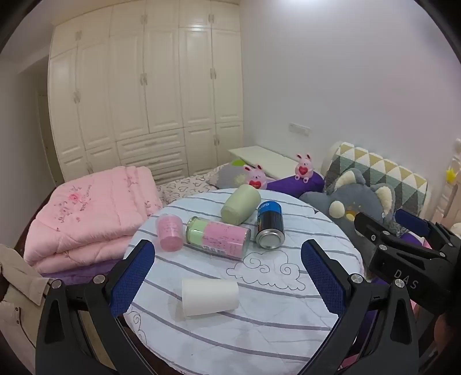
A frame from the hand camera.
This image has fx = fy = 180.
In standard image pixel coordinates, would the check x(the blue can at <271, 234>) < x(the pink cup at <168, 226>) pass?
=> No.
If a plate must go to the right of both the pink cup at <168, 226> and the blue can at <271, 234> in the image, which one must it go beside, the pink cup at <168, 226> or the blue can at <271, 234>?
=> The blue can.
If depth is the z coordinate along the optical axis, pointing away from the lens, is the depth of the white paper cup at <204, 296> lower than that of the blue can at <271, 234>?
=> Yes.
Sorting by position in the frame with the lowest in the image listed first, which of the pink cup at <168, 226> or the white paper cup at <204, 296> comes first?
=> The white paper cup.
